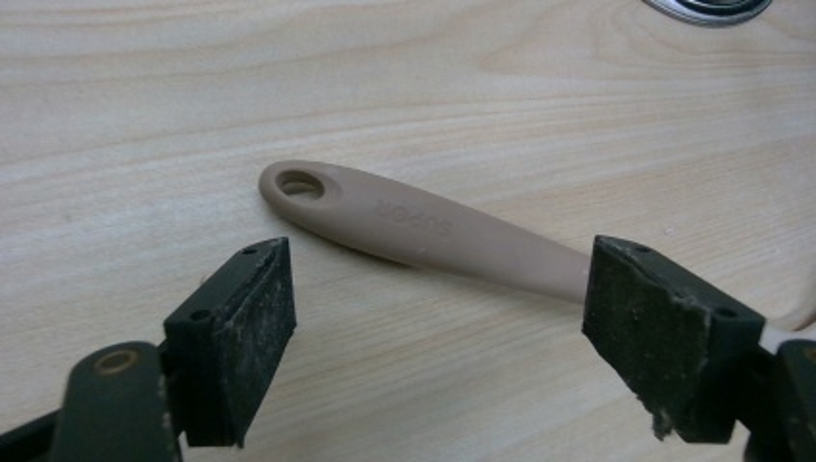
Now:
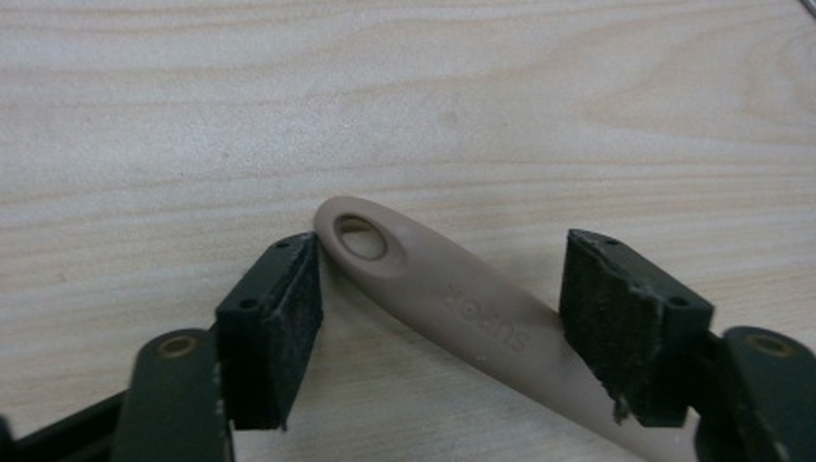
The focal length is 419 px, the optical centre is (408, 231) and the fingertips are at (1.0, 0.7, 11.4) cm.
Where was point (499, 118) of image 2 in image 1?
[414, 73]
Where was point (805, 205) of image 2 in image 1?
[654, 122]
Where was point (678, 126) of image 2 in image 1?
[549, 70]
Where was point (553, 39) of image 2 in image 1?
[444, 14]
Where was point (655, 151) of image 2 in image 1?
[536, 89]
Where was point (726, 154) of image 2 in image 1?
[589, 89]
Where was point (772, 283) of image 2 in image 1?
[643, 181]
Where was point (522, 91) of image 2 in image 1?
[427, 53]
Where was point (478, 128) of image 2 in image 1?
[399, 81]
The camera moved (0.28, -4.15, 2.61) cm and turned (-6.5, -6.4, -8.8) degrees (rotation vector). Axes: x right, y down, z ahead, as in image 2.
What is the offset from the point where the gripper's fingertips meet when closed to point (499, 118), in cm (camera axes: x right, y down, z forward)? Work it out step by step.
Same point in image 1: (414, 73)
Lens distortion: small
Without the rotation = (414, 73) rotated by (6.5, 6.4, 8.8) degrees = (492, 21)
Disparity in y = 21 − 118 = -97 px
Pixels from centre = 21 − 231 = -210 px
Depth = (focal length × move down − pixels from centre × move ahead) / disparity = (419 × (-4.15) − (-210) × 2.61) / (-97) = (-1738.85 − (-548.1)) / (-97) = -1190.75 / (-97) = 12.3 cm
Right of the camera = (x − centre x) × depth / focal length = (499 − 408) × 12.3 / 419 = 2.7 cm
Down from the camera = (y − centre y) × depth / focal length = (118 − 231) × 12.3 / 419 = -3.3 cm
Offset = (right, down, depth) − fingertips = (2.7, -3.3, 12.3) − (1.0, 0.7, 11.4) = (1.7, -4.0, 0.9) cm
Between the fingers? no
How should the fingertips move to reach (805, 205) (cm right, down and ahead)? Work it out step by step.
Same point in image 1: (654, 122)
Lens distortion: small
Without the rotation = (654, 122) rotated by (6.5, 6.4, 8.8) degrees = (751, 106)
Disparity in y = 106 − 205 = -99 px
Pixels from centre = 106 − 231 = -125 px
Depth = (focal length × move down − pixels from centre × move ahead) / disparity = (419 × (-4.15) − (-125) × 2.61) / (-99) = (-1738.85 − (-326.25)) / (-99) = -1412.6 / (-99) = 14.3 cm
Right of the camera = (x − centre x) × depth / focal length = (805 − 408) × 14.3 / 419 = 13.5 cm
Down from the camera = (y − centre y) × depth / focal length = (205 − 231) × 14.3 / 419 = -0.9 cm
Offset = (right, down, depth) − fingertips = (13.5, -0.9, 14.3) − (1.0, 0.7, 11.4) = (12.5, -1.6, 2.9) cm
Between the fingers? no
